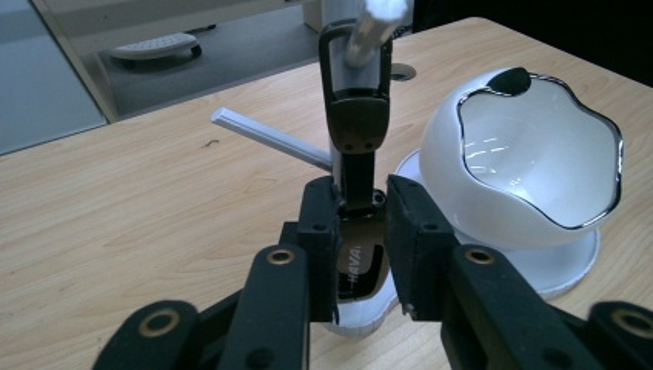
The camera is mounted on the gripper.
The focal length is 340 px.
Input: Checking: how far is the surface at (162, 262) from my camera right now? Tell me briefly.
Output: 26.8 cm or so.
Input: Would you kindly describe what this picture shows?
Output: A black two-fingered gripper is positioned around a dark key fob hanging from a stand, next to a glossy white bowl-like container with a wavy silver rim on a wooden table.
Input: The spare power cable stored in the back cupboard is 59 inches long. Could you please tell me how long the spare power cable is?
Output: The spare power cable is 59 inches long.
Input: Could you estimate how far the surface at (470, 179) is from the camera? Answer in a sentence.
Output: It's roughly 20.4 cm from the lens.
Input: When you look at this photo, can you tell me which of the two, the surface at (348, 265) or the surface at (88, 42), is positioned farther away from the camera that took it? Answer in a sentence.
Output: The surface at (88, 42) is the farther one.
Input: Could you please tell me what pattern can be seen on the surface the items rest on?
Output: It has a light wood-grain pattern.
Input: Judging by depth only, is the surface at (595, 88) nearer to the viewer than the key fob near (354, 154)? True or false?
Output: false
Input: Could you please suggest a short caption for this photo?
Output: A robot gripper reaches for a hanging key fob.
